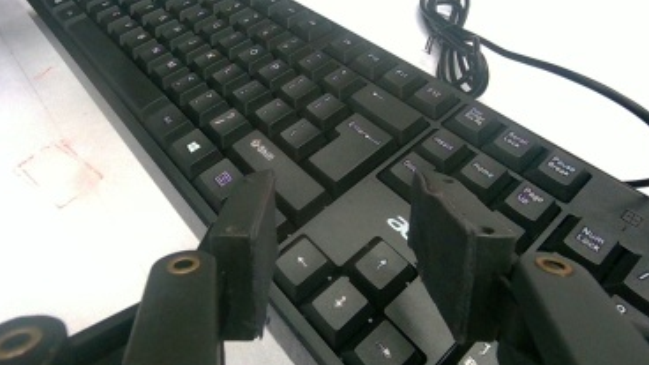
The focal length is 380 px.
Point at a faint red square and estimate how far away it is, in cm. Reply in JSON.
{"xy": [57, 171], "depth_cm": 18.7}
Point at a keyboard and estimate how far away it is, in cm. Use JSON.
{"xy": [246, 89], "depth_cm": 18.5}
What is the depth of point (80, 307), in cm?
14.3
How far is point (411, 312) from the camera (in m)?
0.12
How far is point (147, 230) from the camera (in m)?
0.16
